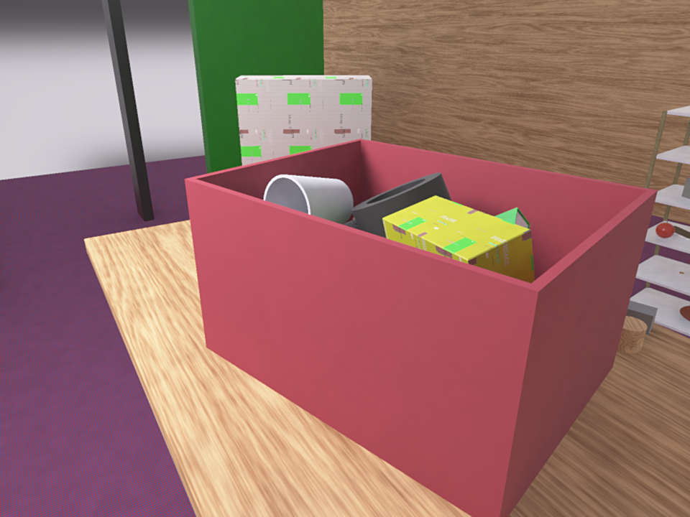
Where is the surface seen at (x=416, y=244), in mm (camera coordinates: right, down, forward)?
(63, -12, 463)

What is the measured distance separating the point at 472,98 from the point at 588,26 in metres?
1.05

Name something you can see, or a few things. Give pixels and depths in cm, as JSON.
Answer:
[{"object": "cylinder", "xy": [632, 335], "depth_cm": 64.3}]

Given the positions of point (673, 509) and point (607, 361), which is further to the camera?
point (607, 361)

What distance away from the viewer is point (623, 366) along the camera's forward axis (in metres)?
0.63

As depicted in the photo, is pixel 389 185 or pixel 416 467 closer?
pixel 416 467

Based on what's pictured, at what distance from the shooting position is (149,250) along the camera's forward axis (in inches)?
37.41

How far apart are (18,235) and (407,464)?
336.2cm

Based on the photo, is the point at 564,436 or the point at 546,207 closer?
the point at 564,436

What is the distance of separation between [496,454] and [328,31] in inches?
227.29

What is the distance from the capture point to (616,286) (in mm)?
511

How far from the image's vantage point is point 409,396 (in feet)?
1.45

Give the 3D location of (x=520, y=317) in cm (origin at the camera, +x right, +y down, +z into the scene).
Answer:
(11.6, 3.9, 34.7)

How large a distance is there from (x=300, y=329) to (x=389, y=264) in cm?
14.8

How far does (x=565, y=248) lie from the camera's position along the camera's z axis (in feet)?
2.01

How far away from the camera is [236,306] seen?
584 millimetres

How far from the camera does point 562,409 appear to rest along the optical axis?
0.48m

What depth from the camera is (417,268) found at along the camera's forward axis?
0.39 metres
